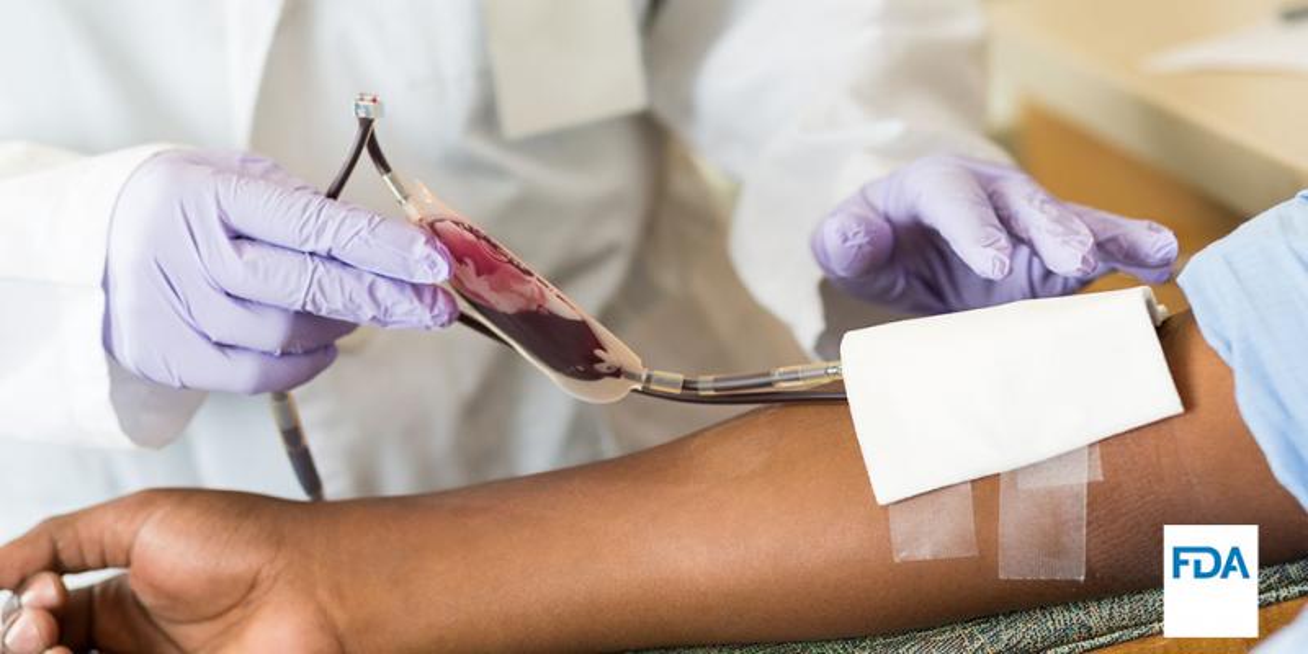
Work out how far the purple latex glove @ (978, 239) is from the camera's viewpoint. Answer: The distance from the camera to the purple latex glove @ (978, 239) is 80.7 cm.
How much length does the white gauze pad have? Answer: The length of the white gauze pad is about 11.1 cm.
